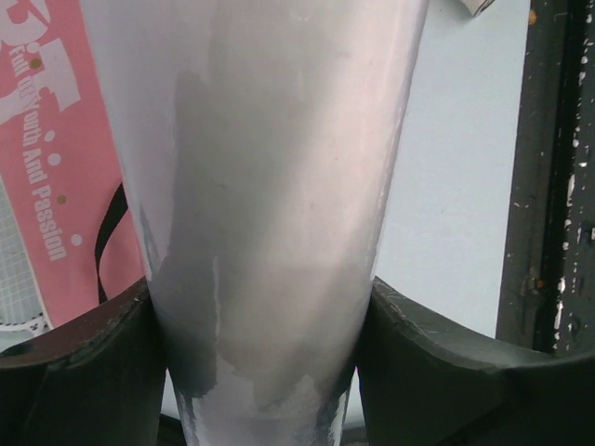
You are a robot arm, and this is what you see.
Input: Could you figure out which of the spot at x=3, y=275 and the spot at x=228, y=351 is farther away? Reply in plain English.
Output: Probably the spot at x=3, y=275.
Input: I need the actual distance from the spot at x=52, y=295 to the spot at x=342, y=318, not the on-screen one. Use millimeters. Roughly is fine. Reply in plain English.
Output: It's about 337 mm.
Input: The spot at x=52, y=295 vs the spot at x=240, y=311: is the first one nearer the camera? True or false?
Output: False.
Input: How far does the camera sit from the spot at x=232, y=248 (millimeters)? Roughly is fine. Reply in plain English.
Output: That's 73 mm.
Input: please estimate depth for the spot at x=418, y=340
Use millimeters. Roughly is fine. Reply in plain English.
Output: Somewhere near 82 mm.
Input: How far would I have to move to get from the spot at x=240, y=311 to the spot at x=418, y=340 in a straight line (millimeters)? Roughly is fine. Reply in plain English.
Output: Close to 36 mm.
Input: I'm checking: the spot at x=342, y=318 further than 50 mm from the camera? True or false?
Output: True.
